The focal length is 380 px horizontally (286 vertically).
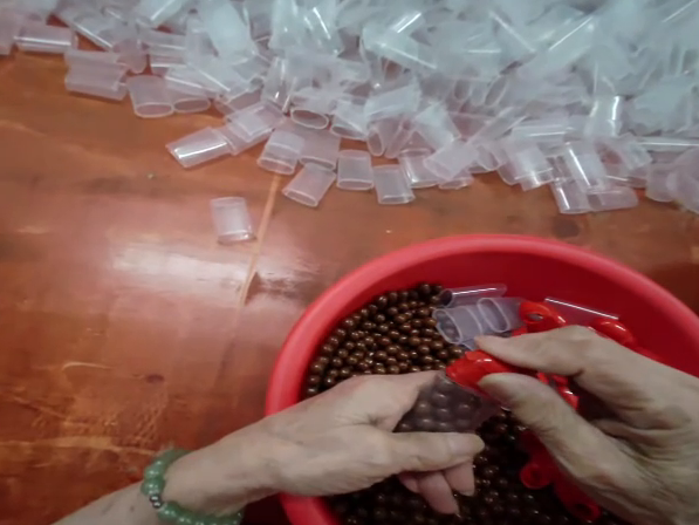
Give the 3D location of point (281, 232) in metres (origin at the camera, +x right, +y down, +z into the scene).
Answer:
(-0.070, -0.037, 0.379)

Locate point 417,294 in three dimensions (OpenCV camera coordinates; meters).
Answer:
(0.054, 0.037, 0.320)

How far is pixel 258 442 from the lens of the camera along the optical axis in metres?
0.143

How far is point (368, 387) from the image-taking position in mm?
164

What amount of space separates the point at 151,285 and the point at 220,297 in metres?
0.063

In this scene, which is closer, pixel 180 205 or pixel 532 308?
pixel 532 308

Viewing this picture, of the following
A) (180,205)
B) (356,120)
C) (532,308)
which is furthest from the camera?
(356,120)

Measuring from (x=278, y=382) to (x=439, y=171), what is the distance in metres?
0.342

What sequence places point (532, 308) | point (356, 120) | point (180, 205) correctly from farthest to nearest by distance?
point (356, 120), point (180, 205), point (532, 308)

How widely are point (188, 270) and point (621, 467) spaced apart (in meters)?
0.335

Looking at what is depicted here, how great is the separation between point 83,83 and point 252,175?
204 millimetres

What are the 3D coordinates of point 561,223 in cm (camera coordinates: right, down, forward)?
(23.3, -5.2, 47.0)

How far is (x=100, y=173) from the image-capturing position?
0.361 m

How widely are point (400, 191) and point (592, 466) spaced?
13.72 inches

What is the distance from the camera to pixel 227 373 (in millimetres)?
304

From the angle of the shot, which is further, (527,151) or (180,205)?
(527,151)

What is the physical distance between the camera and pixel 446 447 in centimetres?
15.8

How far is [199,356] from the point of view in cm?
30.4

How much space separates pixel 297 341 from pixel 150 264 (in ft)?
0.648

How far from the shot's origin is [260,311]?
336 millimetres

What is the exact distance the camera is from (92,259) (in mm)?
323

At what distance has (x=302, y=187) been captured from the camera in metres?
0.400
